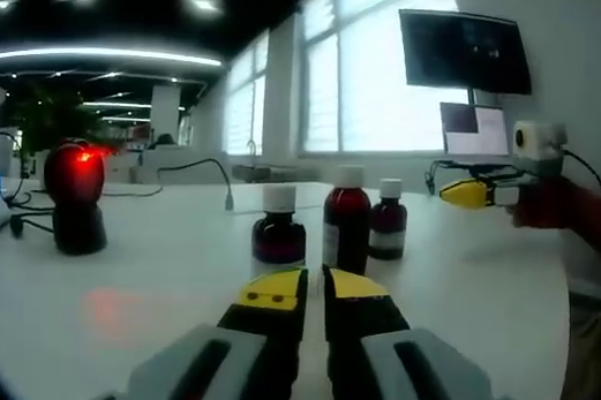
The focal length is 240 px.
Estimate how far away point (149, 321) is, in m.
0.13
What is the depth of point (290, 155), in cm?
241.7
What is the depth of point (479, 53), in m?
0.75
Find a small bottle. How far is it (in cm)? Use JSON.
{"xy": [348, 203], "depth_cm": 22.5}
